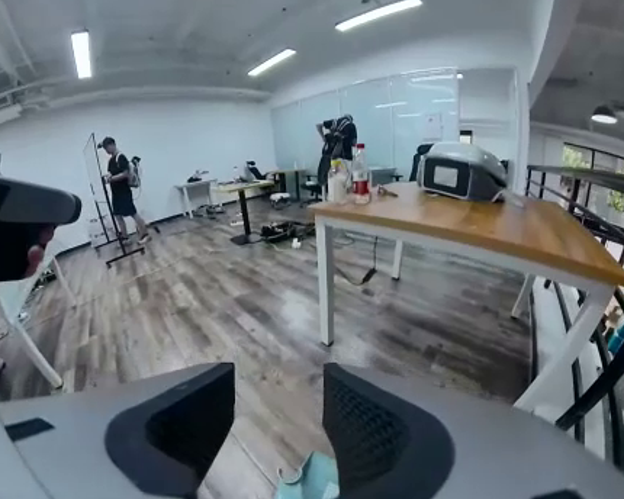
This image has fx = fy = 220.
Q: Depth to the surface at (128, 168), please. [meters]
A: The surface at (128, 168) sits about 2.503 m away.
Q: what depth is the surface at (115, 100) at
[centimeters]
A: Its depth is about 290.7 cm.
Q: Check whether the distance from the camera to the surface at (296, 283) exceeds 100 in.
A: nope
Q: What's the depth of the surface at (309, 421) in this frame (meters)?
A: I'd estimate 0.767 m.
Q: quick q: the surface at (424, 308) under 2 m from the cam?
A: yep
